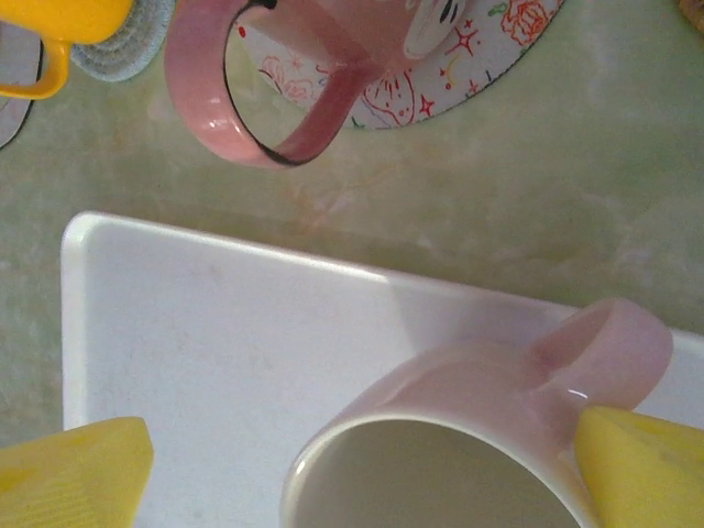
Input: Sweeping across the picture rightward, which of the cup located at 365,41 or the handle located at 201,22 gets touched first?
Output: the handle
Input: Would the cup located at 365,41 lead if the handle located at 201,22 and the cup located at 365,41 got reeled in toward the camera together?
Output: no
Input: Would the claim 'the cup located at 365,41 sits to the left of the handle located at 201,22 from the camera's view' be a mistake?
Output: yes
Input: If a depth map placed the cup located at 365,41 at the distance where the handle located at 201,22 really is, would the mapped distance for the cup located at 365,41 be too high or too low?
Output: too low
